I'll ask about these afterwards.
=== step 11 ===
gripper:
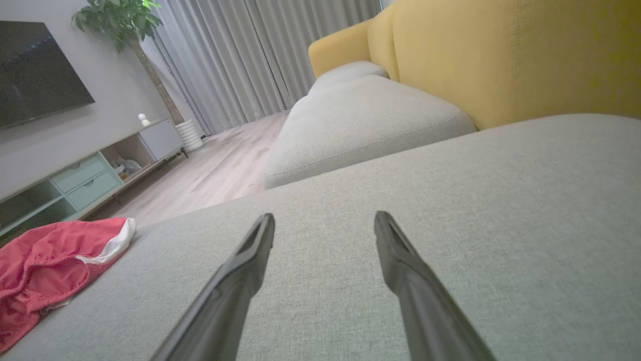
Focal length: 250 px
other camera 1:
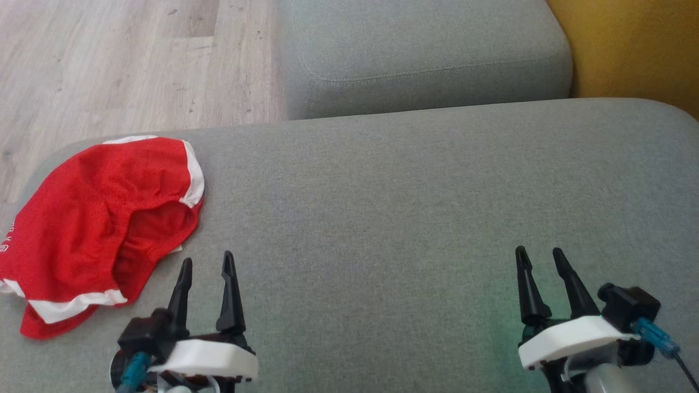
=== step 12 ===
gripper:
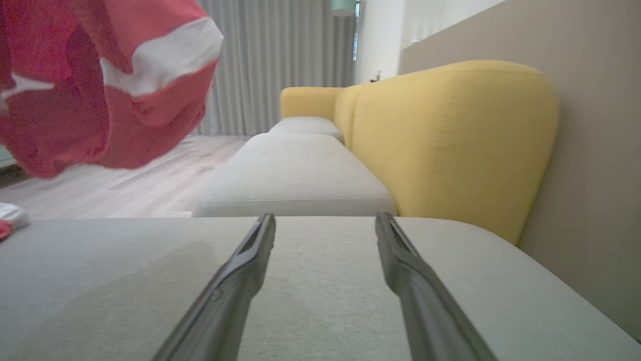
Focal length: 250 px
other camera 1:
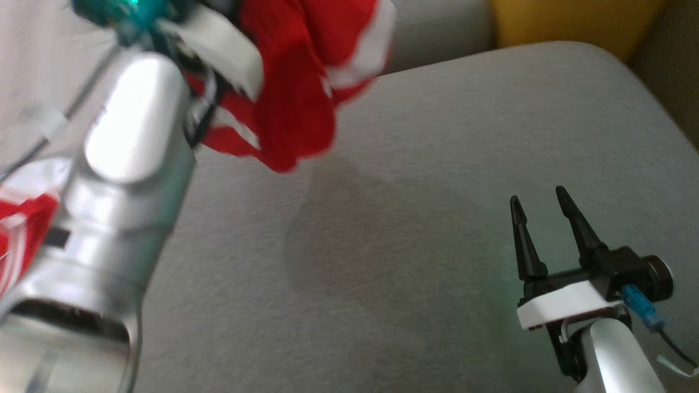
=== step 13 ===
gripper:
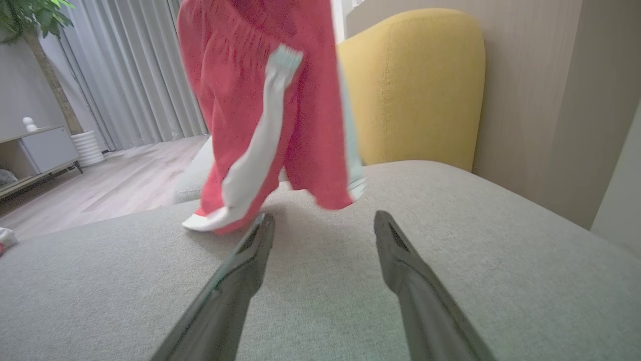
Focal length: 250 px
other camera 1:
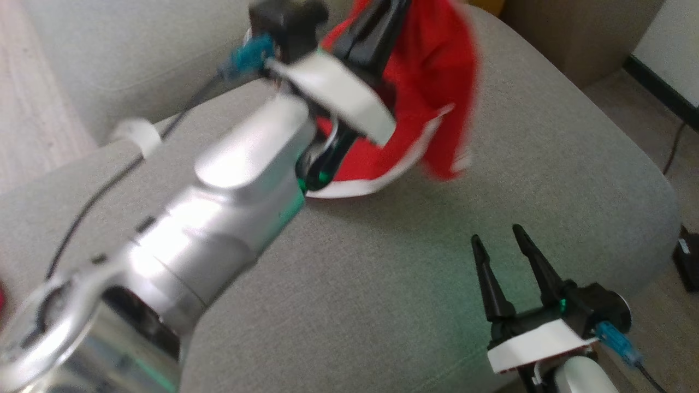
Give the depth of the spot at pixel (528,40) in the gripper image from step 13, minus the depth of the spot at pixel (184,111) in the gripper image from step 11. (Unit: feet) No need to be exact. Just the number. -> -10
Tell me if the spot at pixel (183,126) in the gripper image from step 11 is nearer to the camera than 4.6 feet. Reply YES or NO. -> NO
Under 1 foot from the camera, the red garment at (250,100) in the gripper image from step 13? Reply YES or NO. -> YES
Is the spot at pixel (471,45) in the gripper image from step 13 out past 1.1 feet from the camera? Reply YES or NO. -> YES
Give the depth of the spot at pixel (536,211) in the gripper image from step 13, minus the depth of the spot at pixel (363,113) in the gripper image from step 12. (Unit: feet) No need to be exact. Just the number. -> -3
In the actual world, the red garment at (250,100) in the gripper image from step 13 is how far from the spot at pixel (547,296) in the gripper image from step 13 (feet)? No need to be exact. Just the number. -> 1
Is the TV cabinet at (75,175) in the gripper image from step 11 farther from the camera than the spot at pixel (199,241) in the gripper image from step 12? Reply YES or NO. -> YES
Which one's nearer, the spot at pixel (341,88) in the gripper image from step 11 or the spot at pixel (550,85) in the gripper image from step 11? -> spot at pixel (550,85) in the gripper image from step 11
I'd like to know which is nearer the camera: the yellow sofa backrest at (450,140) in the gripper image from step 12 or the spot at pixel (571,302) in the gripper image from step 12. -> spot at pixel (571,302) in the gripper image from step 12
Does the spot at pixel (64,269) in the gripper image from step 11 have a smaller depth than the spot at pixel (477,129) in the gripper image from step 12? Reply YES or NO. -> YES
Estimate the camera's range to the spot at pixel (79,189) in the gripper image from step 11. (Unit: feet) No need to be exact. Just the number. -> 6
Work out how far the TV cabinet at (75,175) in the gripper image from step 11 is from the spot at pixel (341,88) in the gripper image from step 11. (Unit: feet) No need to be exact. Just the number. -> 7
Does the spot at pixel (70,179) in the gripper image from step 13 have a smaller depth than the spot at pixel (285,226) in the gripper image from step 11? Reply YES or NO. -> NO
